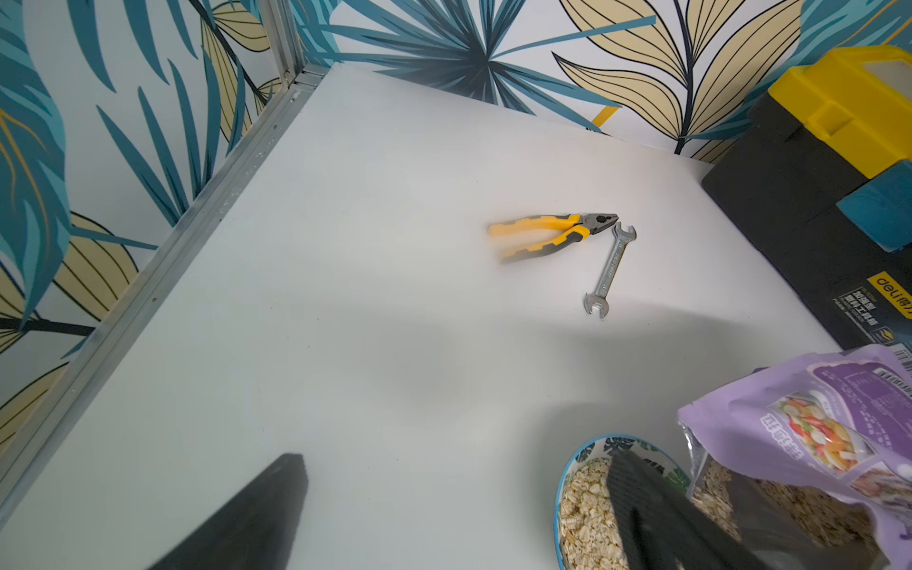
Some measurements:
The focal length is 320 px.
As seen from the camera, a string stretched from the lilac pouch to the gripper would run in which direction, right or left?
A: right B: left
Answer: B
Pushing it toward the image centre, which direction does the lilac pouch go: right or left?
A: left B: right
Answer: A
